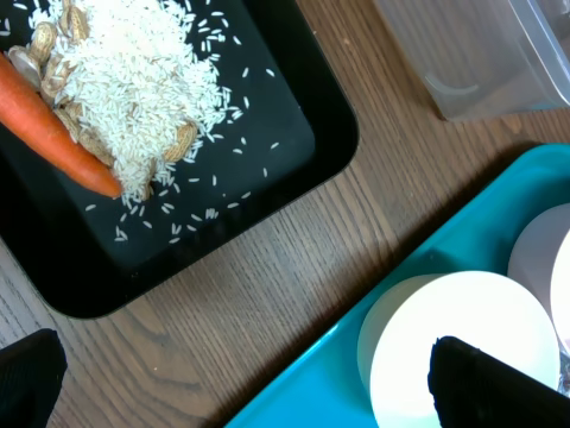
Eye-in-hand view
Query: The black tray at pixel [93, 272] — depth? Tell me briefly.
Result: Its depth is about 227 millimetres.
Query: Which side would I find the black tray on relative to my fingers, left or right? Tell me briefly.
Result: My answer: left.
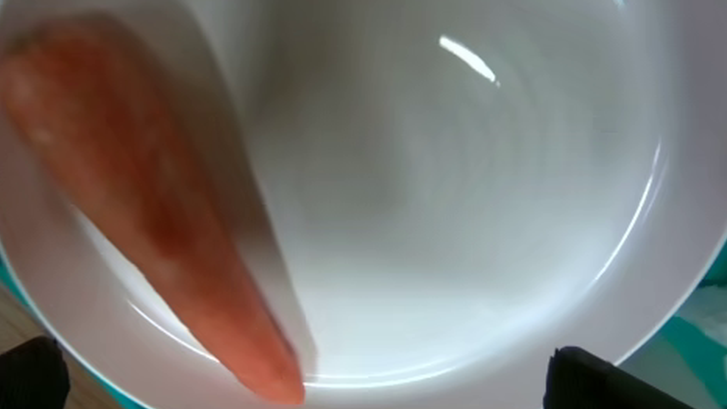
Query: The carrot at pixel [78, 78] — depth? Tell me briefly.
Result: Its depth is about 107 millimetres.
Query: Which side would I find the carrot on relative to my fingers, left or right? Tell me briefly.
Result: My answer: left.
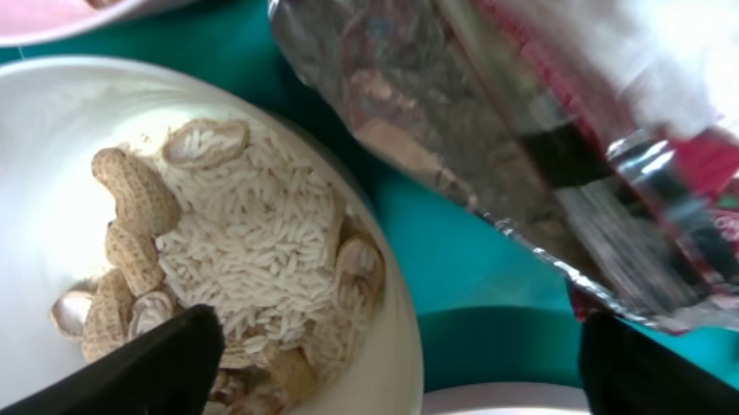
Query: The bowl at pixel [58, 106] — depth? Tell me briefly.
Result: Its depth is about 91 millimetres.
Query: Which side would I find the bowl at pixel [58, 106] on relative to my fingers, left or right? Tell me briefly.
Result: My answer: left.
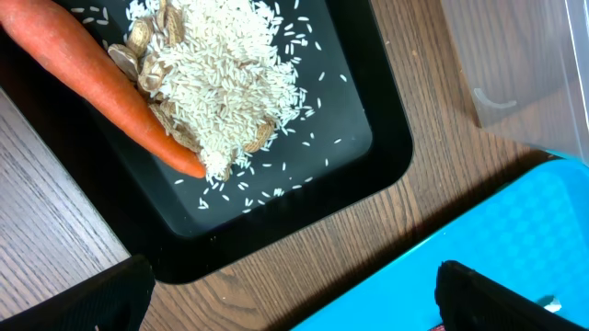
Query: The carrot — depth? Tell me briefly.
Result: Its depth is about 146 millimetres.
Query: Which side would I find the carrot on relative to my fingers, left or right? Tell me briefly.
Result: My answer: left.
